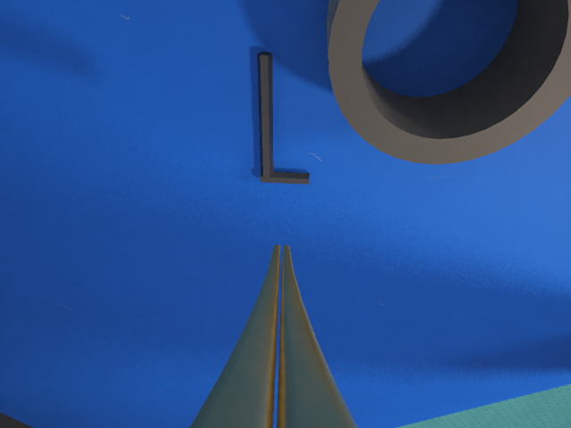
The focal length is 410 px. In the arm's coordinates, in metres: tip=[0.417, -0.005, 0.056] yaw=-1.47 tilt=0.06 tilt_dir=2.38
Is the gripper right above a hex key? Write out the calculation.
Hex key: at (268, 127)
Where the gripper would land: (293, 132)
Gap right in the image: about -0.014 m
Gap up in the image: about 0.006 m
Image right, in the arm's axes = (cos(yaw), sin(yaw)) = (cos(-1.47), sin(-1.47)) = (0.101, -0.995)
Image up, in the arm's axes = (-sin(yaw), cos(yaw)) = (0.995, 0.101)
Move = gap right * image right + gap up * image up = -0.014 * (0.101, -0.995) + 0.006 * (0.995, 0.101) = (0.005, 0.015) m
Target = tip + move = (0.417, -0.005) + (0.005, 0.015) = (0.422, 0.010) m
Distance to move = sqrt(0.005^2 + 0.015^2) = 0.016 m
Lined up (within 0.02 m)? 0.016 < 0.02, so yes
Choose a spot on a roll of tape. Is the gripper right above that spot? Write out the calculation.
Roll of tape: at (463, 110)
Where the gripper would land: (293, 132)
Gap right in the image: about 0.081 m
Gap up in the image: about 0.030 m
Image right, in the arm's axes = (cos(yaw), sin(yaw)) = (cos(-1.47), sin(-1.47)) = (0.101, -0.995)
Image up, in the arm's axes = (-sin(yaw), cos(yaw)) = (0.995, 0.101)
Move = gap right * image right + gap up * image up = 0.081 * (0.101, -0.995) + 0.030 * (0.995, 0.101) = (0.038, -0.078) m
Target = tip + move = (0.417, -0.005) + (0.038, -0.078) = (0.455, -0.083) m
Distance to move = sqrt(0.038^2 + (-0.078)^2) = 0.087 m
Lined up (within 0.02 m)? 0.087 >= 0.02, so no
